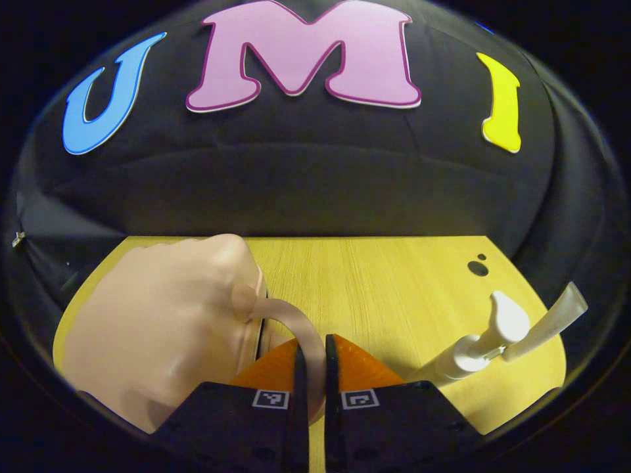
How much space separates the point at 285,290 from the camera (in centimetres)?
36.1

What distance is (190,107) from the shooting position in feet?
0.777

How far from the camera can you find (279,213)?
42.4cm

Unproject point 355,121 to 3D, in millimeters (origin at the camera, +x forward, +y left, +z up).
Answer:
(297, -66, 216)

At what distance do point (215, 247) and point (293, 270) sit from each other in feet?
0.740

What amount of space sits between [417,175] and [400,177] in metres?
0.037

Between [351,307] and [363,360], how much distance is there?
240 millimetres

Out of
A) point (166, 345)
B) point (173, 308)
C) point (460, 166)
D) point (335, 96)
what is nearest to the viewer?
point (166, 345)

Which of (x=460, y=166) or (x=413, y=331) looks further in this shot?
(x=460, y=166)

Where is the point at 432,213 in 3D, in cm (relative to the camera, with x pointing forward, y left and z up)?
(42.7, -26.7, 6.0)

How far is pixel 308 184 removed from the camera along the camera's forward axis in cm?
37.6

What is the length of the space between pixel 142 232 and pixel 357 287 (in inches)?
22.26

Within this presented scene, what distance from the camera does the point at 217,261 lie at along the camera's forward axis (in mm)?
174

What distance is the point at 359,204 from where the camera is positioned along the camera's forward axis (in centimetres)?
40.6

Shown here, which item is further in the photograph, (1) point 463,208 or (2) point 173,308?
(1) point 463,208

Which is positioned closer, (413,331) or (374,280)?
(413,331)

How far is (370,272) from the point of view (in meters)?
0.395

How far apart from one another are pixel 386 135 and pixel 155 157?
448 millimetres

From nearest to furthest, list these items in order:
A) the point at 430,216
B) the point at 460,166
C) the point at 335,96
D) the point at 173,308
the point at 173,308 < the point at 335,96 < the point at 460,166 < the point at 430,216

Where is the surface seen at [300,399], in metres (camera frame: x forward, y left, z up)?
(0.060, 0.006, -0.074)

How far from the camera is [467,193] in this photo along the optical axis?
39.1 centimetres

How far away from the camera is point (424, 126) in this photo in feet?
0.974

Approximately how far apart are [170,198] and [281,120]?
0.993ft
